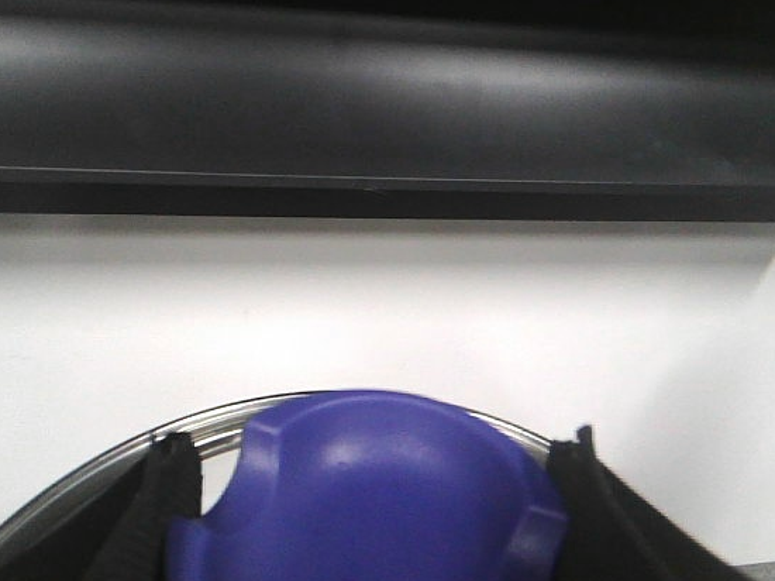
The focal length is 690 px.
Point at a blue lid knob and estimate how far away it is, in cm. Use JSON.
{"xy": [379, 523], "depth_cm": 10.8}
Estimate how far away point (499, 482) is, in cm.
11.2
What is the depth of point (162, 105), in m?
0.339
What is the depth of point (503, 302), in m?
0.458
